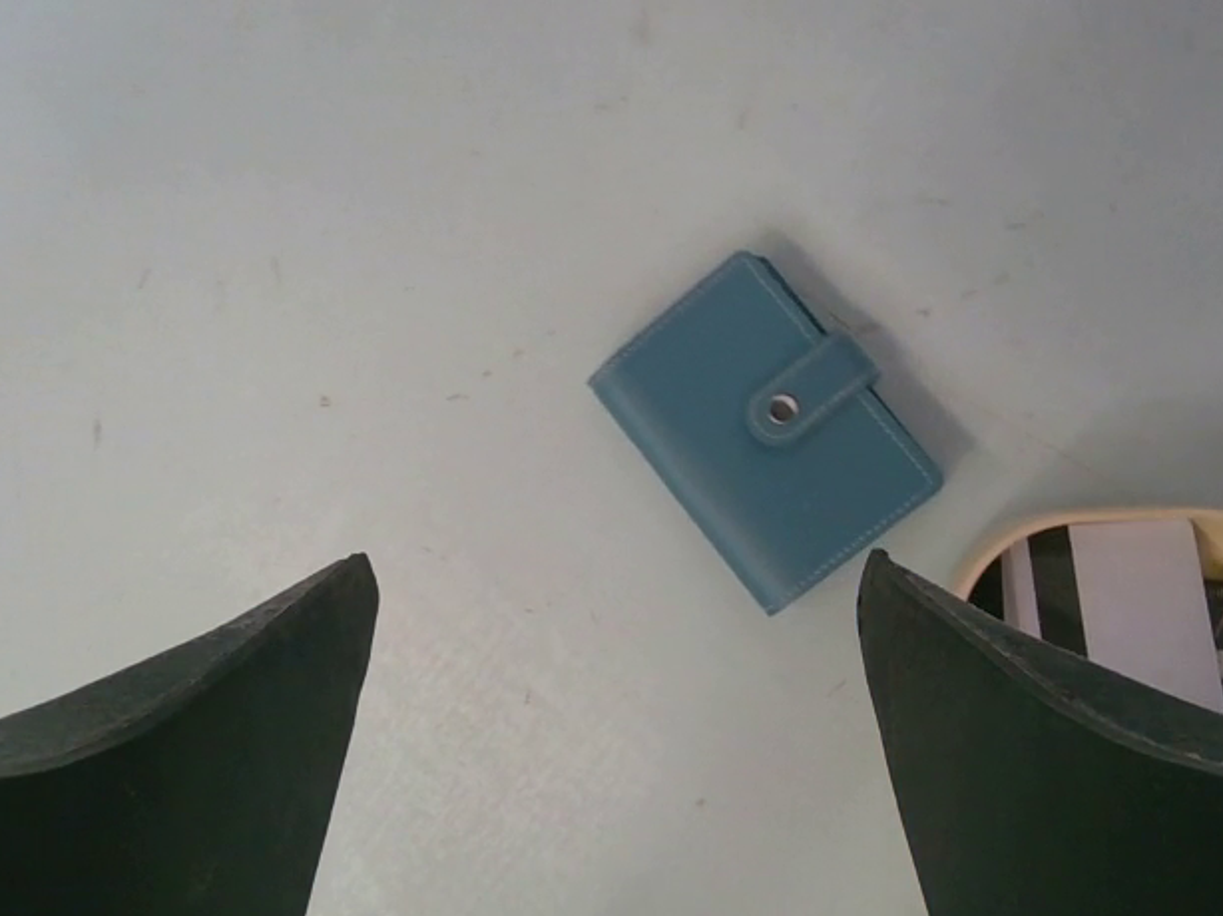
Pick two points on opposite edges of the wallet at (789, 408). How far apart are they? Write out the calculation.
Real size: about 7.8 cm
Endpoints: (675, 497), (863, 352)
Size in pixels = sqrt((863 - 675)^2 + (497 - 352)^2) = 237 px
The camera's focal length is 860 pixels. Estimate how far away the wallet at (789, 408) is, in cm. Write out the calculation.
Distance = focal length * real size / size in pixels = 860 * 7.8 / 237 = 28.3 cm
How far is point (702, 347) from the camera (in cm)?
28.9
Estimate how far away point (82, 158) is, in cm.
37.4
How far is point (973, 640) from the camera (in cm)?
10.6
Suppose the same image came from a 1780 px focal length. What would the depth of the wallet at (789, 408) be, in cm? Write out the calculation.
Distance = focal length * real size / size in pixels = 1780 * 7.8 / 237 = 58.6 cm
